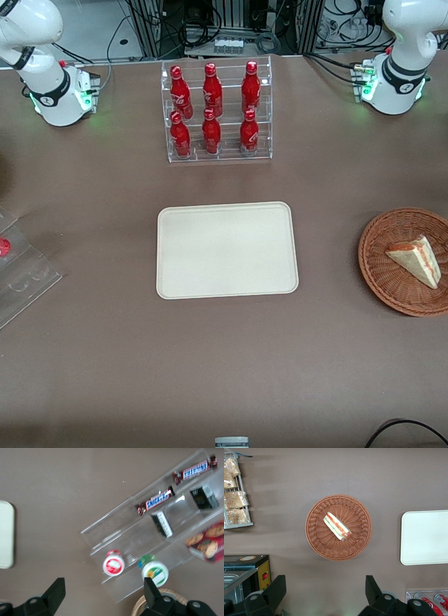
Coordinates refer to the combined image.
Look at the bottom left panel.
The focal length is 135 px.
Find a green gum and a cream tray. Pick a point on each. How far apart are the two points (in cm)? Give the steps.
Green gum: pixel (155, 573), depth ≈ 30.0 cm
Cream tray: pixel (6, 533), depth ≈ 52.8 cm
Gap across the image ≈ 52.4 cm
Depth gap = 52.8 − 30.0 = 22.8 cm
Distance = √(gap across the image² + depth gap²) = √(52.4² + 22.8²) = 57.1 cm
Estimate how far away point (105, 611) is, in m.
0.564
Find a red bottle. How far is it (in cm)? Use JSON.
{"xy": [113, 563], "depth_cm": 36.0}
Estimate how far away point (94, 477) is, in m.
0.501
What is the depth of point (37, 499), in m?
0.513
